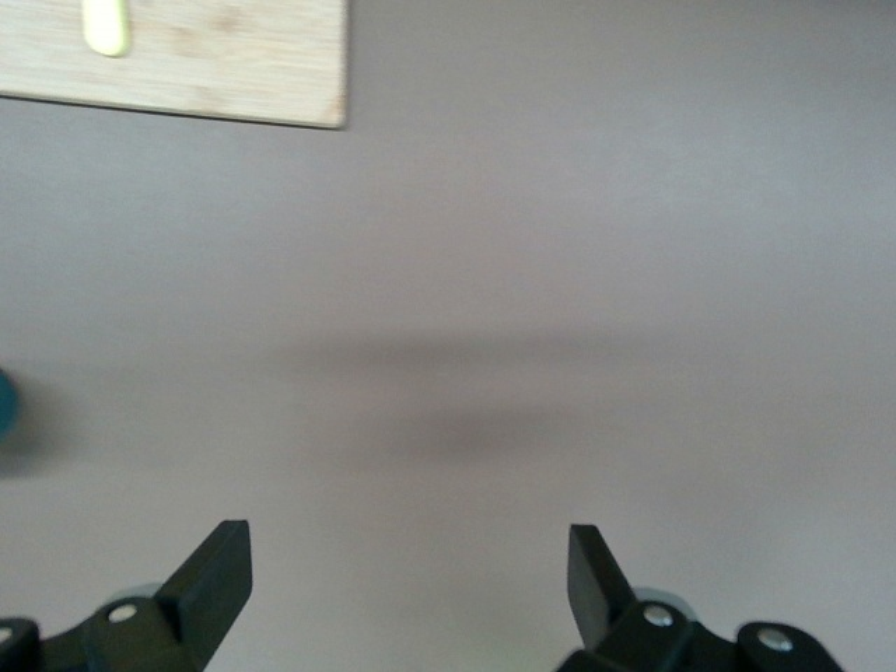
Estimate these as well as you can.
In the gripper's forward direction, the gap from the tips to the board at (212, 63) measures 26.4cm.
Taken left-right from the claw, the board at (212, 63) is located 16.4cm left.
In this camera frame, the fingers aim at the board at (212, 63) once they move up.
